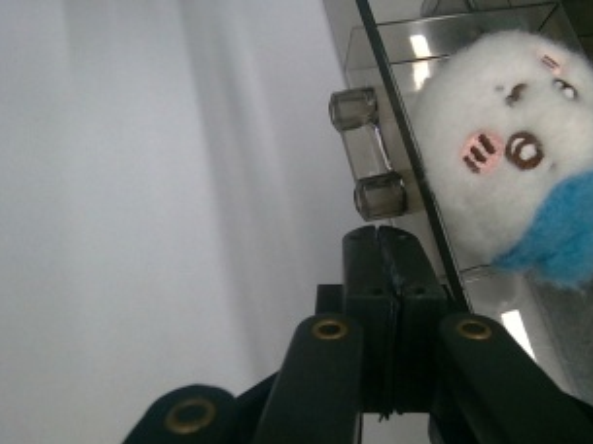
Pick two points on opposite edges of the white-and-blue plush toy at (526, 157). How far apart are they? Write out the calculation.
Real size ≈ 6.2 cm
Endpoints: (466, 49), (592, 277)
Size in pixels = √((592 - 466)² + (277 - 49)²) = 260 px
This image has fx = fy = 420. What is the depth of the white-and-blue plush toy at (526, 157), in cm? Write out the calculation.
Distance from the camera = focal length · real size / size in pixels = 420 · 6.2 / 260 = 10.0 cm
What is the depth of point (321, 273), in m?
0.177
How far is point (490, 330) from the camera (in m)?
0.071
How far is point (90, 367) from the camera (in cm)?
15.1
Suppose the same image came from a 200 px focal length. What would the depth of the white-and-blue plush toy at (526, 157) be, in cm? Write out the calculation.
Distance from the camera = focal length · real size / size in pixels = 200 · 6.2 / 260 = 4.8 cm
